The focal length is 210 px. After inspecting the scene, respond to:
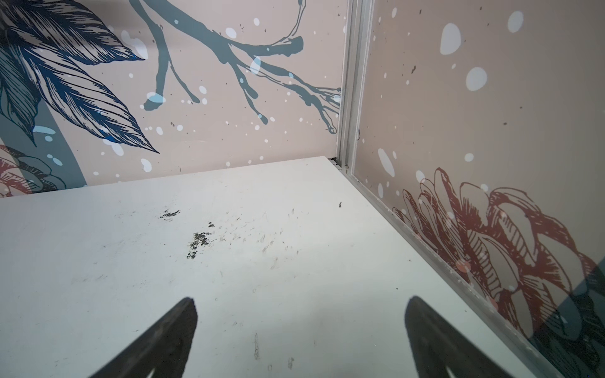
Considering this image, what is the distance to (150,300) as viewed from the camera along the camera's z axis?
0.23m

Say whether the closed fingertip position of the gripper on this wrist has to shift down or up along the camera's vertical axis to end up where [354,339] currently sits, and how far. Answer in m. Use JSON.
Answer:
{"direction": "down", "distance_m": 0.082}

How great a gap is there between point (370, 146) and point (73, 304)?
50.5cm

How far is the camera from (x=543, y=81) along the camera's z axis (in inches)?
7.37

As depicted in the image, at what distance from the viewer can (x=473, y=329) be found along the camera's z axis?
0.20 m

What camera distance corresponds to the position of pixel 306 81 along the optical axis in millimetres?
471

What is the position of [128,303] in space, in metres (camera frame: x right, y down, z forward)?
(-0.183, 0.117, 0.224)

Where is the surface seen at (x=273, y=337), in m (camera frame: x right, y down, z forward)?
(-0.026, 0.131, 0.195)

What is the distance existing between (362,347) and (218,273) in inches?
6.71

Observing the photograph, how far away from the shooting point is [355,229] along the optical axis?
31.8cm

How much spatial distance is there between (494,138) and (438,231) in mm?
149

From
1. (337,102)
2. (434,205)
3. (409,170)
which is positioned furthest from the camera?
(337,102)

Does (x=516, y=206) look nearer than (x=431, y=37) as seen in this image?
Yes

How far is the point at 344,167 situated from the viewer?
0.56m

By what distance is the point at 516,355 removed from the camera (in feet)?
0.61

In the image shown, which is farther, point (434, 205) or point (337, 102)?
point (337, 102)

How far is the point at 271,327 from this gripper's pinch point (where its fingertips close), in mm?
135

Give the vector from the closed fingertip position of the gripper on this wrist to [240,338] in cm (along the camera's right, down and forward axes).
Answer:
(-5.5, 8.1, 10.0)

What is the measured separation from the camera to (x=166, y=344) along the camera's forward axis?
73 mm

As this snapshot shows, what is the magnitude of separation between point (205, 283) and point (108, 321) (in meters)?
0.09

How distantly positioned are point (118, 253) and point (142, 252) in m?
0.03

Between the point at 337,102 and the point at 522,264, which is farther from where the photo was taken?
the point at 337,102

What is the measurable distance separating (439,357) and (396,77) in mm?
386

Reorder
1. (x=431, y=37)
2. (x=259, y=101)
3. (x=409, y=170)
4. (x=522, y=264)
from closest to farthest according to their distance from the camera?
(x=522, y=264) → (x=431, y=37) → (x=409, y=170) → (x=259, y=101)

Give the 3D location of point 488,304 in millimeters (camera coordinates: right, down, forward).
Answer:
(239, 142, 270)

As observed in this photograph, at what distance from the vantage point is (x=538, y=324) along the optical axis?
22.5 cm

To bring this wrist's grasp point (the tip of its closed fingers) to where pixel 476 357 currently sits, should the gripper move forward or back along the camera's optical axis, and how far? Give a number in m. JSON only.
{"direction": "back", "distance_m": 0.032}
